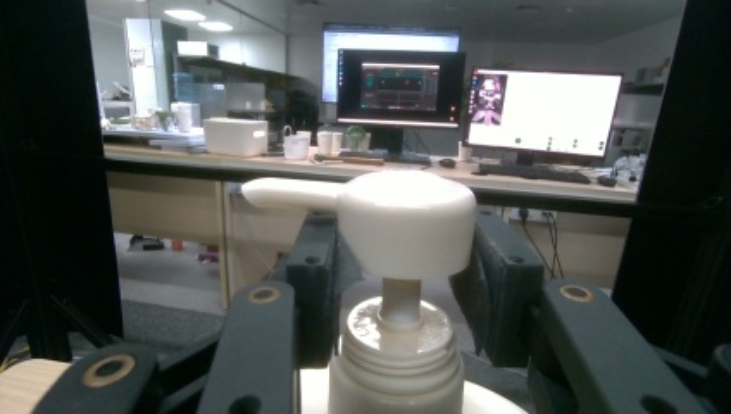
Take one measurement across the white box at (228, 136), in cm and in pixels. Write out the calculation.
Actual size ≈ 27.2 cm
Opposite edges: (203, 135), (267, 139)
Apparent size = sqrt((267 - 203)^2 + (139 - 135)^2) = 64 px
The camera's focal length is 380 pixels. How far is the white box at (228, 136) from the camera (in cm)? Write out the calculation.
Depth = focal length * actual size / apparent size = 380 * 27.2 / 64 = 161.5 cm
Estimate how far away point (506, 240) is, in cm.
8.3
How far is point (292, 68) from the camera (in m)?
4.68
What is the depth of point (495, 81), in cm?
163.5
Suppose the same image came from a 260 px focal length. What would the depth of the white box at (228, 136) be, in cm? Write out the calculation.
Depth = focal length * actual size / apparent size = 260 * 27.2 / 64 = 110.5 cm
